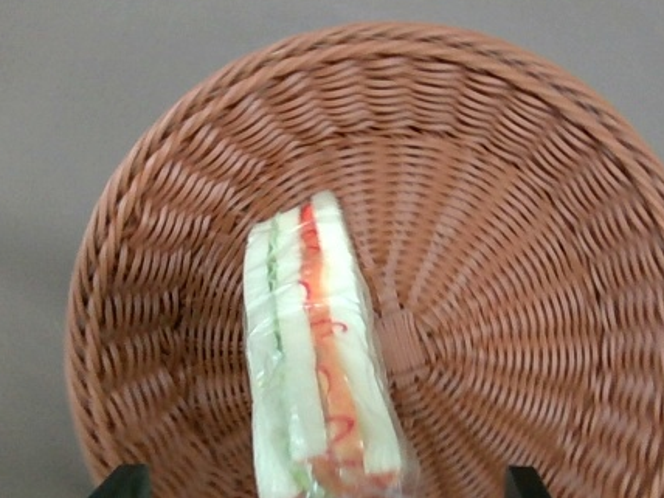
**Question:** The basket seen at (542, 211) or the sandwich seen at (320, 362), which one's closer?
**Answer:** sandwich

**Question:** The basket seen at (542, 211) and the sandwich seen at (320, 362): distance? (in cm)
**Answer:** 15.0

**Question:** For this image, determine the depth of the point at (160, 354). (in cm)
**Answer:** 30.7

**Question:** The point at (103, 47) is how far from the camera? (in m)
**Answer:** 0.322

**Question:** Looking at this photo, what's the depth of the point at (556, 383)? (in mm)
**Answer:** 303

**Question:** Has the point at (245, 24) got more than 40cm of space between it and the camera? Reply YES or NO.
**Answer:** NO.

